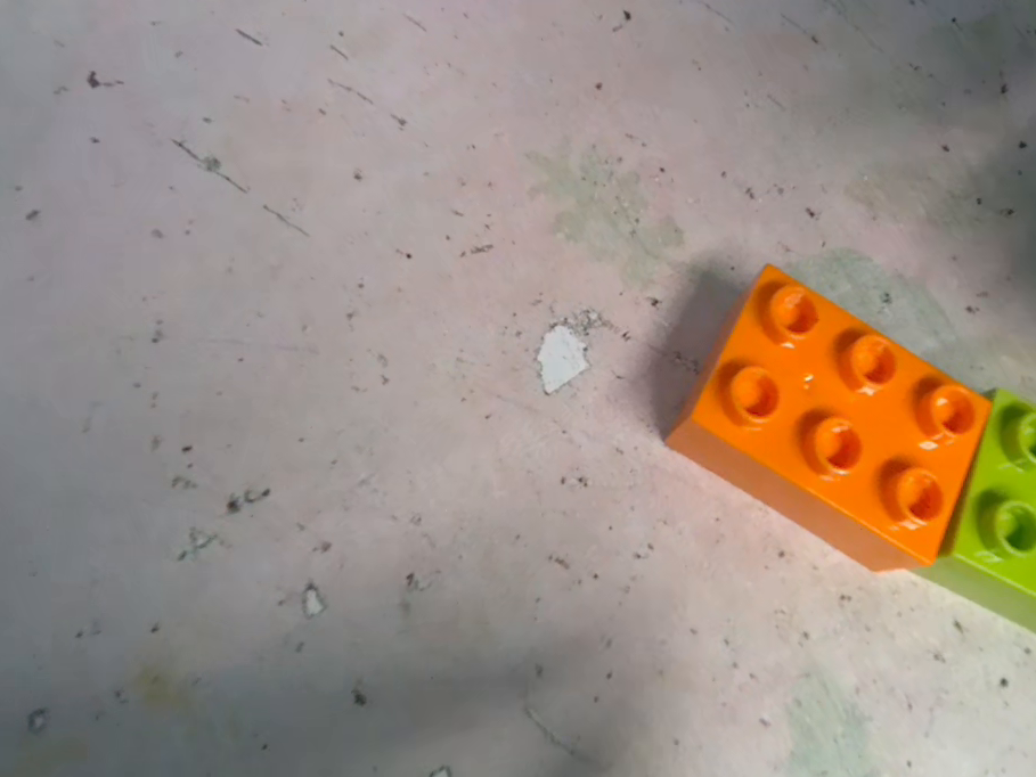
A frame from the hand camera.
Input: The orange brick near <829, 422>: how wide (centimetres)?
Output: Best guess: 4.7 cm.
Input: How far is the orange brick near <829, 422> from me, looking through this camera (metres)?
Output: About 0.127 m.
